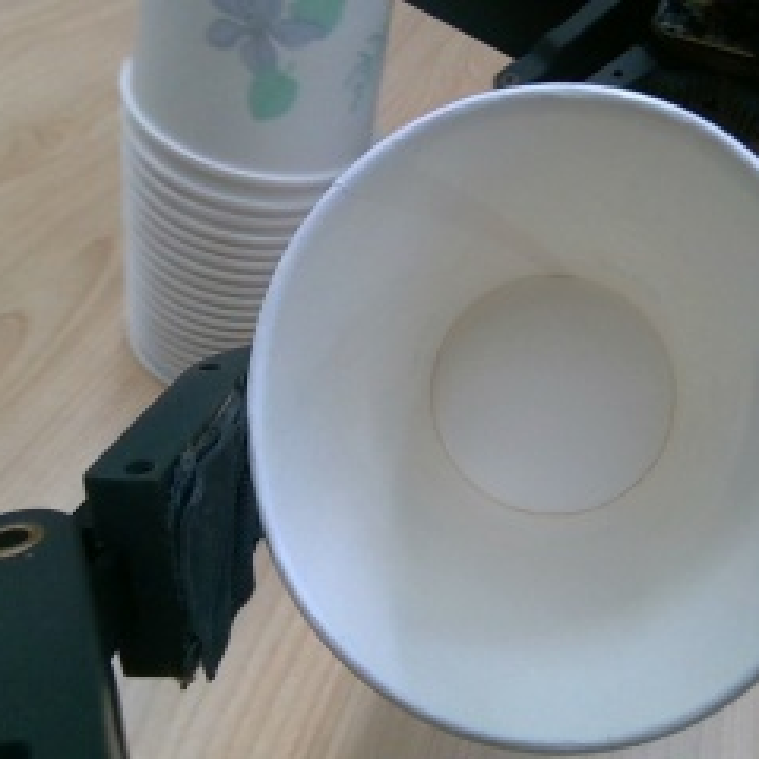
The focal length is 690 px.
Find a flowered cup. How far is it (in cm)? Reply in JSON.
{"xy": [257, 71], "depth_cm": 16.0}
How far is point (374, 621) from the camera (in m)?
0.086
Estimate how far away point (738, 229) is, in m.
0.086
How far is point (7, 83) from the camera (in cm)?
32.1
